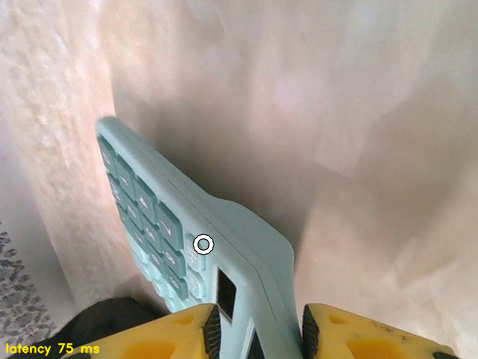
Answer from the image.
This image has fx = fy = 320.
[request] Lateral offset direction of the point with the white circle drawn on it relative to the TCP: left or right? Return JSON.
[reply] {"result": "left"}
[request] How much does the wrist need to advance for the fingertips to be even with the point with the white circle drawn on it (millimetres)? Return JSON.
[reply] {"result_mm": 19}
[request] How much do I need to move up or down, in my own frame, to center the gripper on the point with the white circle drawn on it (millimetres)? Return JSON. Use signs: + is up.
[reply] {"up_mm": 13}
